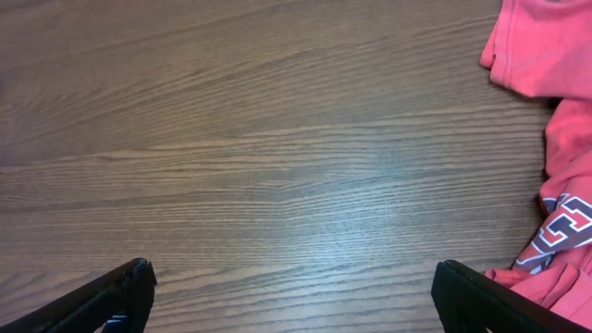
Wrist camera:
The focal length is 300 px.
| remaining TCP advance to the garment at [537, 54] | 0.276 meters |
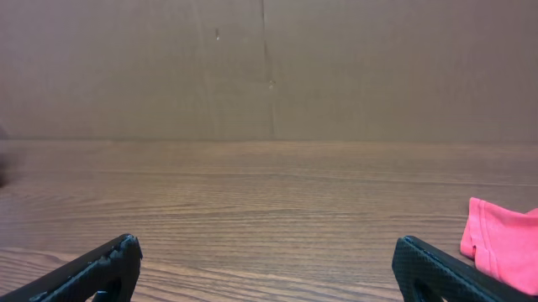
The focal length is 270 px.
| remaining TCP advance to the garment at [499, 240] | 0.174 meters |
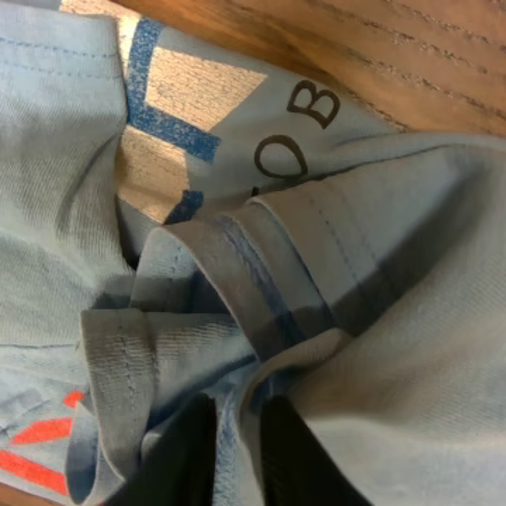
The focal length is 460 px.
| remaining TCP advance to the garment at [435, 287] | 0.015 meters |
